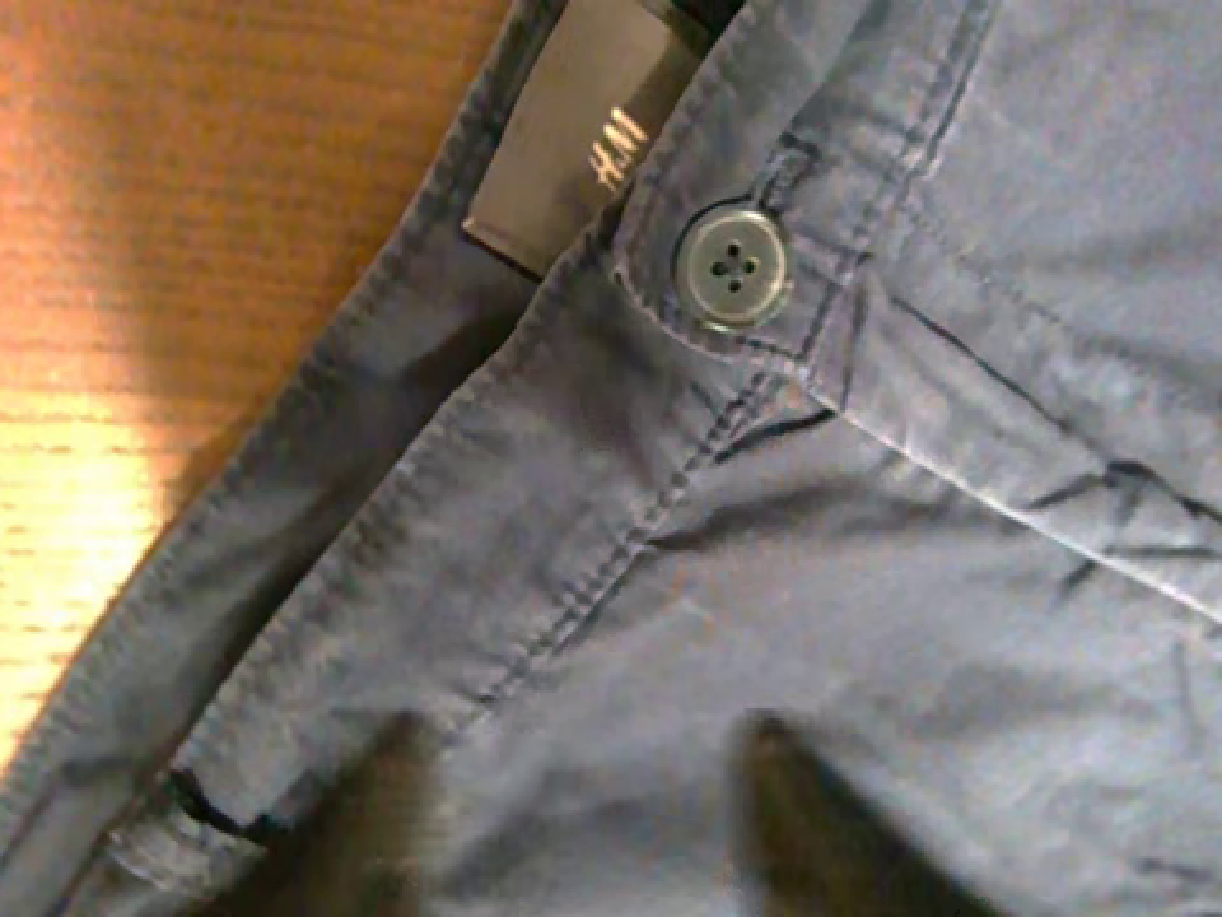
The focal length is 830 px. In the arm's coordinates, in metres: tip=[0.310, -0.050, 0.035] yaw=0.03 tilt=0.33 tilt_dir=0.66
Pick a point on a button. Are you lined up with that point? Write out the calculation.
Button: at (734, 268)
Spot straight below the gripper: (504, 591)
Error right in the picture: about 0.038 m
Error up in the picture: about 0.052 m
Picture right, in the arm's axes = (cos(yaw), sin(yaw)) = (cos(0.03), sin(0.03)) = (1.000, 0.030)
Picture up, in the arm's axes = (-sin(yaw), cos(yaw)) = (-0.030, 1.000)
Move = error right * picture right + error up * picture up = 0.038 * (1.000, 0.030) + 0.052 * (-0.030, 1.000) = (0.036, 0.053) m
Goal = tip + move = (0.310, -0.050) + (0.036, 0.053) = (0.346, 0.003) m
Length of the move = sqrt(0.036^2 + 0.053^2) = 0.064 m
Lined up (within 0.02 m)? 0.064 >= 0.02, so no
